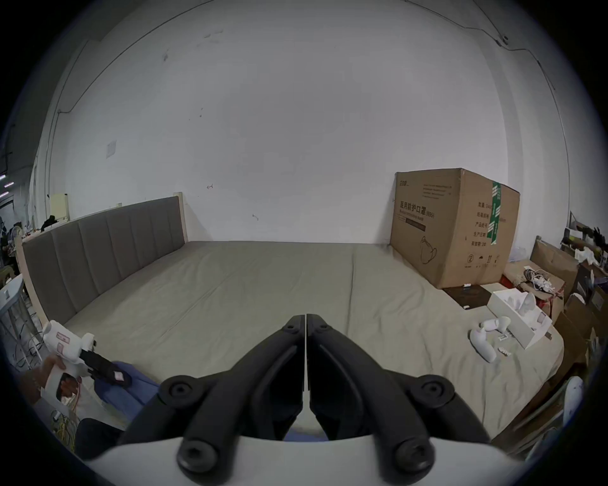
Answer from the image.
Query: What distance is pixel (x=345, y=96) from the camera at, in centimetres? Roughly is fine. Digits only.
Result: 89
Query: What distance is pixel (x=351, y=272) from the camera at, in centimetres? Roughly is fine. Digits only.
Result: 78
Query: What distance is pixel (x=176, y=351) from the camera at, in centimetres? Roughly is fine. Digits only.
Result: 33
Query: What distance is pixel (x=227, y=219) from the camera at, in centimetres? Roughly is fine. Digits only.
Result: 119
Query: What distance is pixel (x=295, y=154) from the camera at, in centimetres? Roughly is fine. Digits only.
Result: 104
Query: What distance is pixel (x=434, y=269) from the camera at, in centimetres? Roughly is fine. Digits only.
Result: 66
